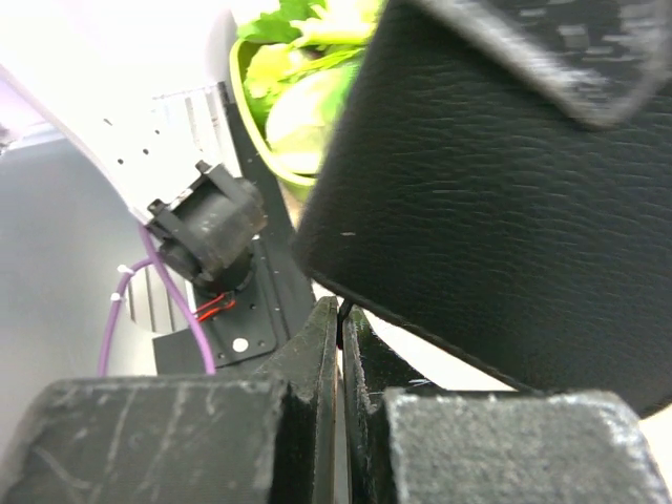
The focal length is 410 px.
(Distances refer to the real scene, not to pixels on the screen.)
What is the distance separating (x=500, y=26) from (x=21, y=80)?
0.308 meters

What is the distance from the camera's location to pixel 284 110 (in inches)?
15.36

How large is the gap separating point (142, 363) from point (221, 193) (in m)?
0.190

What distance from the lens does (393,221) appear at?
96 millimetres

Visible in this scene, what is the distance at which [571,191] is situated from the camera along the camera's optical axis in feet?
0.275

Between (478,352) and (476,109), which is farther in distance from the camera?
(478,352)

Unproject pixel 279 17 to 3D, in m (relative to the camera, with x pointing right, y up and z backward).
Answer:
(-0.068, 0.252, -0.428)

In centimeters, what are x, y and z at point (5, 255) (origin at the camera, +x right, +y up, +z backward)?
(-36.2, 0.3, -43.6)

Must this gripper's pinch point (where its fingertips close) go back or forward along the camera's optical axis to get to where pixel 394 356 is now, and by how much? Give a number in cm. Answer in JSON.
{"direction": "back", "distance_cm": 5.7}

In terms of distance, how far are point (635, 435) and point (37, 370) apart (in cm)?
47.8

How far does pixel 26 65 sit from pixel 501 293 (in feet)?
1.028

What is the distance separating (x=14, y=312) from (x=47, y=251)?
0.070 metres

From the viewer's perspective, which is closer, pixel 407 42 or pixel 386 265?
pixel 407 42

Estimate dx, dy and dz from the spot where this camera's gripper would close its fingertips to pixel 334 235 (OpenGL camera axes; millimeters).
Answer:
(-1, 23, 51)

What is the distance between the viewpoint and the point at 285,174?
419 mm

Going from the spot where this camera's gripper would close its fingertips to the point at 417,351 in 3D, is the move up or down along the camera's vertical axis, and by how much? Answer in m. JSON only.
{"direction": "down", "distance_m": 0.073}

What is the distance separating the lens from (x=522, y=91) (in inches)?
3.03

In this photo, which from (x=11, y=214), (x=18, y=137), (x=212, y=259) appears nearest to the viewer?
(x=212, y=259)

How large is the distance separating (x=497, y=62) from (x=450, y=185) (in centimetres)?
2.5

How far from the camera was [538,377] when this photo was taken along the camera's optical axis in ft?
0.349

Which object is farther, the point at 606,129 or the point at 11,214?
the point at 11,214

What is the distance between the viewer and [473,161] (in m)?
0.085

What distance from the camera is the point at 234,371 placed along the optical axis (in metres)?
0.386

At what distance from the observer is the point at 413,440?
0.101ft

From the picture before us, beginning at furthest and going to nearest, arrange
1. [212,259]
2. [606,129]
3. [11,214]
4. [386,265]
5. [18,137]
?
[18,137]
[11,214]
[212,259]
[386,265]
[606,129]

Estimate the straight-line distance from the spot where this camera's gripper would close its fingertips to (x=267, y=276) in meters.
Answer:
0.293

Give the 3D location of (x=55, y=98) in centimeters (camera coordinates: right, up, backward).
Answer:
(-18.9, 10.5, -26.7)
